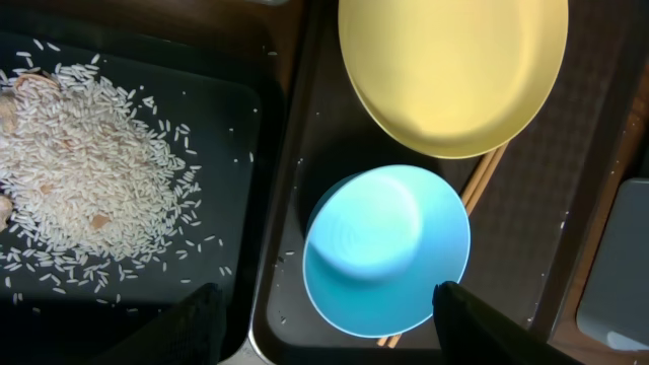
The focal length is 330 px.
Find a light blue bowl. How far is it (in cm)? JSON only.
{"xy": [388, 239], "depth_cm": 26.1}
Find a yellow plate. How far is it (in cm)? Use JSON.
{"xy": [453, 60], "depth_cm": 25.0}
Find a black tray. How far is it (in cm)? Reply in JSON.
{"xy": [217, 96], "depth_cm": 21.1}
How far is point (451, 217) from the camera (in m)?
0.232
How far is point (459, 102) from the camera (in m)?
0.258
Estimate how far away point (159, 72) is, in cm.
20.0
